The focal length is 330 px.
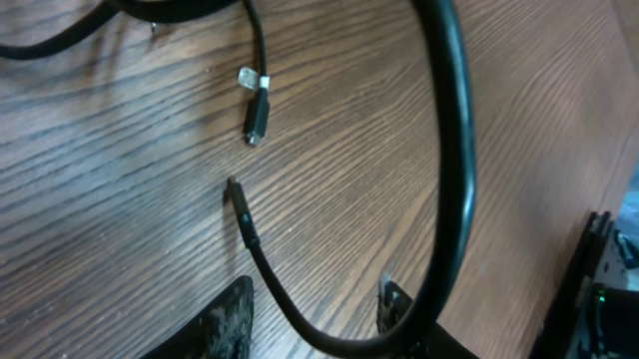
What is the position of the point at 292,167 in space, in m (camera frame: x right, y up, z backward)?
(-0.017, 0.008, -0.194)

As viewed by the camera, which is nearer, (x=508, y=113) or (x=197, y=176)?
(x=197, y=176)

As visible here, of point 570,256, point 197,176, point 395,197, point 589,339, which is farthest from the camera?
point 570,256

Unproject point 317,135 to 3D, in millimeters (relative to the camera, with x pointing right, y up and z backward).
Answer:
(-2, 29, -206)

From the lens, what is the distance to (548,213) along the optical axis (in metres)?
0.362

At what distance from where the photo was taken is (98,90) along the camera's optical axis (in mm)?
145

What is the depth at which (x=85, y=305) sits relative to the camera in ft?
0.436

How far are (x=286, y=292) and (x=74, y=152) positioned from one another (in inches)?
4.73

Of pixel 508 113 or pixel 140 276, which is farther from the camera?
pixel 508 113

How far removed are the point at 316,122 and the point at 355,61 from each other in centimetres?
6.1

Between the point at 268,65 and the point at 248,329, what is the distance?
0.500ft

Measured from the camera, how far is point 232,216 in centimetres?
17.1

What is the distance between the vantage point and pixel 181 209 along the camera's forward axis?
15.8 centimetres

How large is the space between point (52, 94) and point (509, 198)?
359 millimetres

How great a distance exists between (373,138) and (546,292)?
0.273 metres

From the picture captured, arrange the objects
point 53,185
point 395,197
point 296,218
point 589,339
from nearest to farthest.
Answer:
1. point 53,185
2. point 296,218
3. point 395,197
4. point 589,339

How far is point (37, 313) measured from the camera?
0.125 metres

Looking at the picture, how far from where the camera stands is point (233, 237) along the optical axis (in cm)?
17.0

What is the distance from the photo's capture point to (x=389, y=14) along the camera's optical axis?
258 mm

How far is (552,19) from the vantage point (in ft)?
1.436

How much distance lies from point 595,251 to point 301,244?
0.385 m

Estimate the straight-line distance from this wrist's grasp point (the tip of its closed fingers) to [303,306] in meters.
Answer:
0.099

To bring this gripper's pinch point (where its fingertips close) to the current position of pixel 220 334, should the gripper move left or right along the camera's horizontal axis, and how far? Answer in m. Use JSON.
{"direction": "left", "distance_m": 0.019}

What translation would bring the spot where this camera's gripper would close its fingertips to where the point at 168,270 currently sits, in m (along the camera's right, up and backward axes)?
(-0.070, -0.009, -0.056)

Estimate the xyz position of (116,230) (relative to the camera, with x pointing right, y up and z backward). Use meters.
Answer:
(-0.090, -0.022, -0.142)

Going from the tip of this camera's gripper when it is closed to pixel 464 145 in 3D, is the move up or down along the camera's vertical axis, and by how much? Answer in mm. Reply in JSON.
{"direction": "up", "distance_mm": 39}

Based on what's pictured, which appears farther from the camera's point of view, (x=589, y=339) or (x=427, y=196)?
(x=589, y=339)
